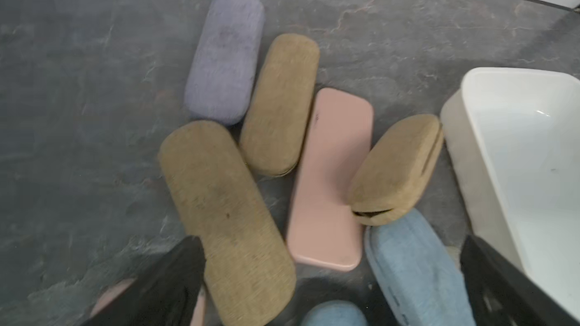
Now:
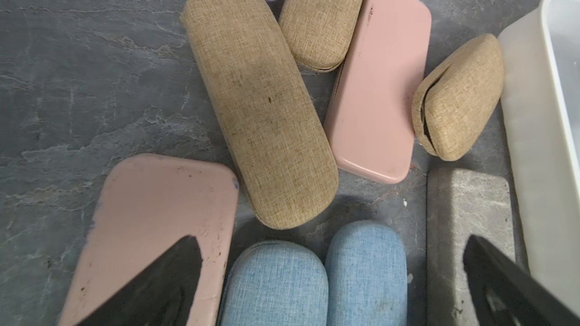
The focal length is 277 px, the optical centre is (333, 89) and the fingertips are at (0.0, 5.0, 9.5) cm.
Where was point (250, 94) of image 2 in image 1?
[211, 214]
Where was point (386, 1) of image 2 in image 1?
[330, 105]
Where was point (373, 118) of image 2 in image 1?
[323, 212]
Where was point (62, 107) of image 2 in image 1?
[62, 249]
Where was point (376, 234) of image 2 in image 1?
[336, 314]
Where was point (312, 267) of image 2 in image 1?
out of view
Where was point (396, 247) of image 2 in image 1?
[357, 324]
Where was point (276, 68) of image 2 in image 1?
[233, 187]
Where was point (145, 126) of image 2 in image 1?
[130, 253]
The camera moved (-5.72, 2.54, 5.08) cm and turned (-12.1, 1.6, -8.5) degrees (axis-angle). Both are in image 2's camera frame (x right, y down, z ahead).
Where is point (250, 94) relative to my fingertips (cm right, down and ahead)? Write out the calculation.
In image 1: (211, 214)
Lens distortion: small
Corrected for the turn = (211, 214) rotated by (12.1, -1.6, 8.5) degrees = (197, 132)
Shift in x = 197 - 250 = -53 px
Pixels from centre = 197 - 333 = -136 px
Depth = (focal length · move right - pixels from centre · move ahead) / shift = (277 · (-5.72) - (-136) · 5.08) / (-53) = (-1584.44 - (-690.88)) / (-53) = -893.56 / (-53) = 16.9 cm
Right of the camera = (x - centre x) · depth / focal length = (250 - 333) · 16.9 / 277 = -5.1 cm
Down from the camera = (y - centre y) · depth / focal length = (94 - 89) · 16.9 / 277 = 0.3 cm
Offset = (right, down, depth) - fingertips = (-5.1, 0.3, 16.9) - (0.0, 5.0, 9.5) = (-5.1, -4.7, 7.4) cm
Between the fingers? no
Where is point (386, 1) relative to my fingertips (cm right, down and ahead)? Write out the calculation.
In image 1: (330, 105)
Lens distortion: small
Corrected for the turn = (330, 105) rotated by (12.1, -1.6, 8.5) degrees = (324, 45)
Shift in x = 324 - 386 = -62 px
Pixels from centre = 324 - 333 = -9 px
Depth = (focal length · move right - pixels from centre · move ahead) / shift = (277 · (-5.72) - (-9) · 5.08) / (-62) = (-1584.44 - (-45.72)) / (-62) = -1538.72 / (-62) = 24.8 cm
Right of the camera ≈ 4.7 cm
Down from the camera ≈ -7.3 cm
Offset = (right, down, depth) - fingertips = (4.7, -7.3, 24.8) - (0.0, 5.0, 9.5) = (4.7, -12.3, 15.3) cm
Between the fingers? no
